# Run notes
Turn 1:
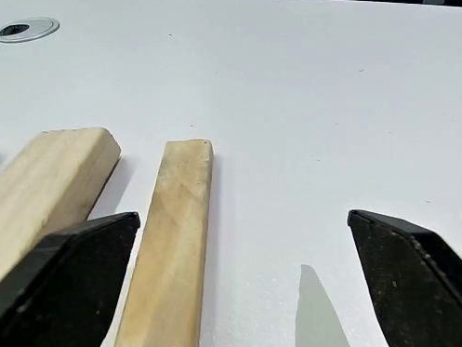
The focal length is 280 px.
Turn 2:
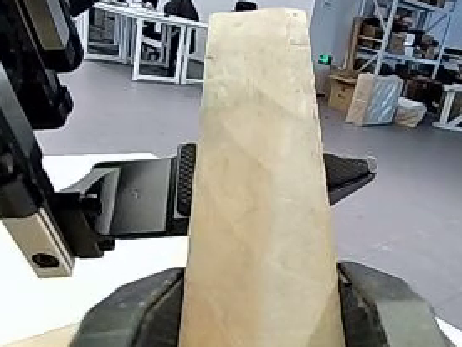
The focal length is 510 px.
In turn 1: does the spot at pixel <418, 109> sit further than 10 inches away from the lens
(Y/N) N
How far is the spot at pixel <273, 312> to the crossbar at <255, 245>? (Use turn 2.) 0.6 inches
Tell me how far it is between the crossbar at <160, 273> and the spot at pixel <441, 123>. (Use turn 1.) 7.7 inches
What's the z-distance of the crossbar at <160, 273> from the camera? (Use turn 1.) 4.0 inches
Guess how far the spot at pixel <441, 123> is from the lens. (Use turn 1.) 7.3 inches
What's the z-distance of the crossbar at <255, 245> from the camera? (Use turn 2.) 3.8 inches
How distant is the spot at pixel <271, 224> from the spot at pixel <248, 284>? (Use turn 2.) 0.6 inches
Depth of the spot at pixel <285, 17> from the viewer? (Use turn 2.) 5.7 inches
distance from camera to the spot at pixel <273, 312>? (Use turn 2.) 3.4 inches
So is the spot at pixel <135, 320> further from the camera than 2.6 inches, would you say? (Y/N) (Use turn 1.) Y
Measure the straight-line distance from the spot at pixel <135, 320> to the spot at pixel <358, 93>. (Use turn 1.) 8.1 inches
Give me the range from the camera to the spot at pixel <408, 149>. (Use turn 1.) 6.7 inches
